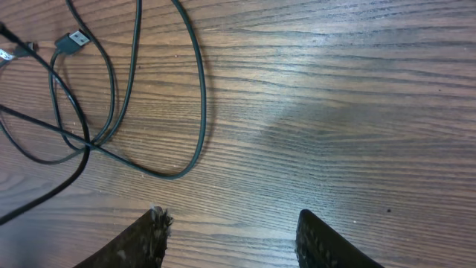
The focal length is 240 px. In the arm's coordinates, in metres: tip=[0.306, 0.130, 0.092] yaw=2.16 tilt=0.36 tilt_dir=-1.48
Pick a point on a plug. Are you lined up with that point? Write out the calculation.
Plug: pixel (71, 41)
Spot straight below the gripper: (277, 146)
Gap right in the picture ≈ -0.192 m
Gap up in the picture ≈ 0.084 m
Picture right, in the arm's axes = (cos(yaw), sin(yaw)) = (cos(2.16), sin(2.16)) = (-0.556, 0.831)
Picture up, in the arm's axes = (-sin(yaw), cos(yaw)) = (-0.831, -0.556)
Move = gap right × picture right + gap up × picture up = -0.192 × (-0.556, 0.831) + 0.084 × (-0.831, -0.556) = (0.037, -0.206) m
Goal = tip + move = (0.306, 0.130) + (0.037, -0.206) = (0.343, -0.076) m
Distance to move = √(0.037² + (-0.206)²) = 0.209 m
Lined up (within 0.02 m)? 0.209 ≥ 0.02, so no
